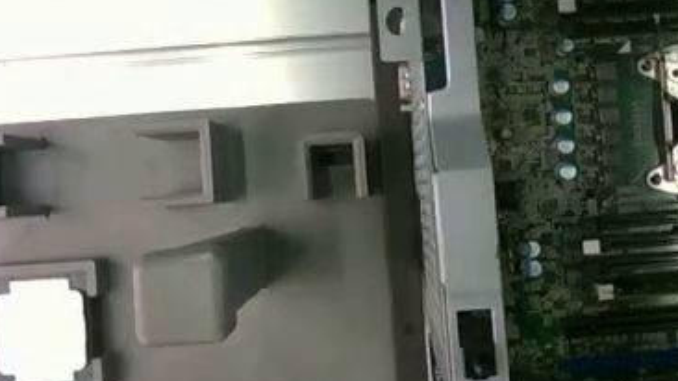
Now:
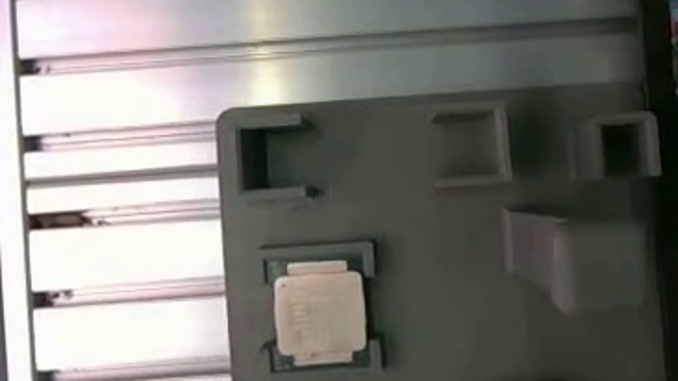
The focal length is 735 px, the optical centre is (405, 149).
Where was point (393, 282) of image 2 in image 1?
[121, 300]
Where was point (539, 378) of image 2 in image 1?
out of view
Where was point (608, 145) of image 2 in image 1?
[328, 164]
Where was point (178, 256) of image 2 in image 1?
out of view
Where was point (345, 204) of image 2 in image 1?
[77, 222]
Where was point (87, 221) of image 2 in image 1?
out of view
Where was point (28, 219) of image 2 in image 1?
out of view
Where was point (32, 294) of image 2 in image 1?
out of view
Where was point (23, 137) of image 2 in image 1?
out of view
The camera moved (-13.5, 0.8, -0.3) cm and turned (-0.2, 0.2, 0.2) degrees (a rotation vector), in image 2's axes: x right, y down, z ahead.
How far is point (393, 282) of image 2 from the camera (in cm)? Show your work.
Same point in image 1: (121, 300)
Lens distortion: small
Corrected for the turn = (121, 300) rotated by (0.2, -0.2, -0.2) degrees = (119, 299)
Disparity in x = 119 − 393 = -274 px
Pixels from centre = 119 − 405 = -286 px
Depth = (focal length × move right − pixels from centre × move ahead) ÷ disparity = (735 × (-13.5) − (-286) × (-0.3)) ÷ (-274) = (-9922.5 − 85.8) ÷ (-274) = -10008.3 ÷ (-274) = 36.5 cm
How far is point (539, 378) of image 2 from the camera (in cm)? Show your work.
Same point in image 1: out of view, so can't triangulate
Depth ≈ 36.7 cm
